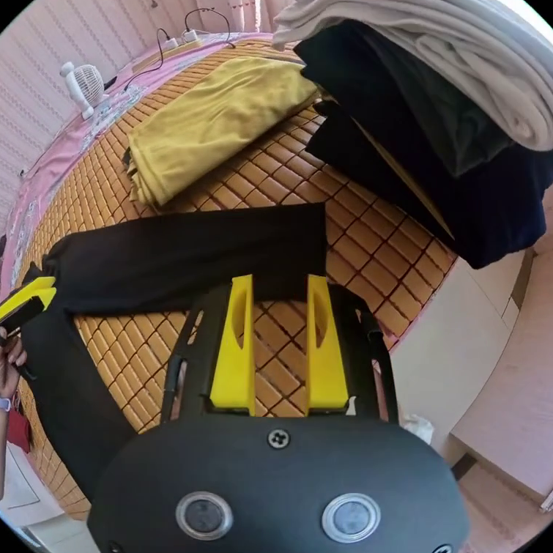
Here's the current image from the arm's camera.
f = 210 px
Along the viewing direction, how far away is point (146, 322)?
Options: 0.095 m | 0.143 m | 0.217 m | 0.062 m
0.217 m
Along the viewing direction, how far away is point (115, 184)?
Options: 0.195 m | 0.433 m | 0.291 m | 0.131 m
0.291 m
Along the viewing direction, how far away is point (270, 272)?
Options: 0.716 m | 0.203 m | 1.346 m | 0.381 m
0.203 m
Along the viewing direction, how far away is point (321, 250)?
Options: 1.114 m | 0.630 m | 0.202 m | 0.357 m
0.202 m
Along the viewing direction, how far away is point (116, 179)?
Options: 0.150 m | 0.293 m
0.293 m
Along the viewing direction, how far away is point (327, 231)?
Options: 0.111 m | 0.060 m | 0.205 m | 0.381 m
0.205 m
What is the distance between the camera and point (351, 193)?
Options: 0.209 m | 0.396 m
0.209 m
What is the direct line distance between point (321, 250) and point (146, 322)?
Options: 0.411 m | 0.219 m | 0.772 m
0.219 m
